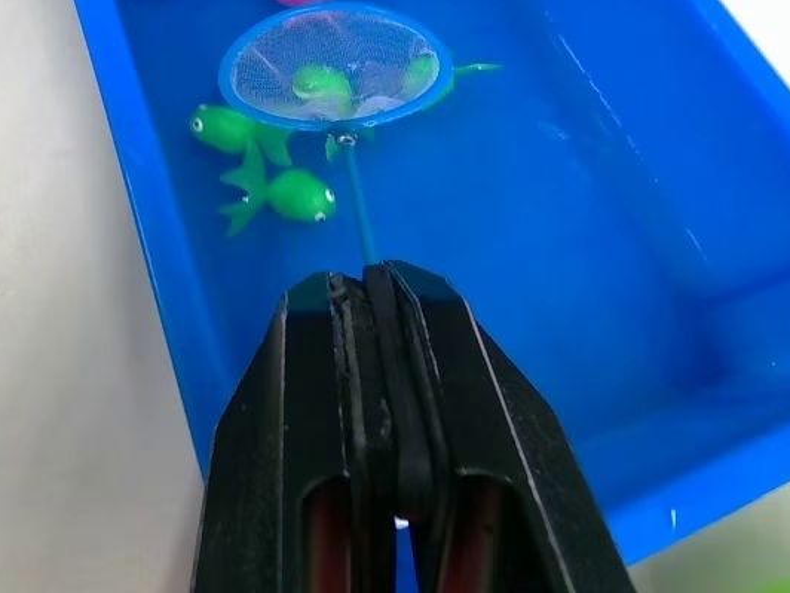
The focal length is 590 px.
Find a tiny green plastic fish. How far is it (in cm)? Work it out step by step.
Position in the image: (318, 83)
Opposite edges: (293, 92), (352, 92)
Span in the image = 352 − 293 = 59 px
Real span ≈ 1.9 cm
Depth = focal length × real span / span in the image = 590 × 1.9 / 59 = 19.0 cm
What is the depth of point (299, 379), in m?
0.063
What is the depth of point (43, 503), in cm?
16.9
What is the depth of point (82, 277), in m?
0.197
